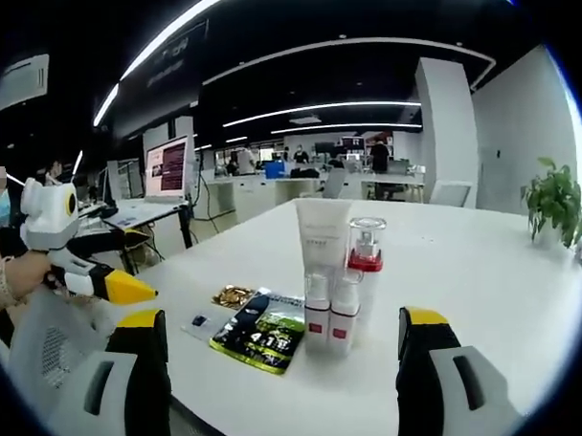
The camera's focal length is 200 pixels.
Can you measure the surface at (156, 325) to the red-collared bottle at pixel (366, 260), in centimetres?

18.8 cm

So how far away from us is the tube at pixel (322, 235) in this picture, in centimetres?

21.0 cm

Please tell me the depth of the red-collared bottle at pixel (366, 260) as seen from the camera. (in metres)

0.195 m

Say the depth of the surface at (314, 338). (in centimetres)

20.6 cm

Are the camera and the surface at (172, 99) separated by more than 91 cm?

no

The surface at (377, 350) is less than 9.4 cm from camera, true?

no

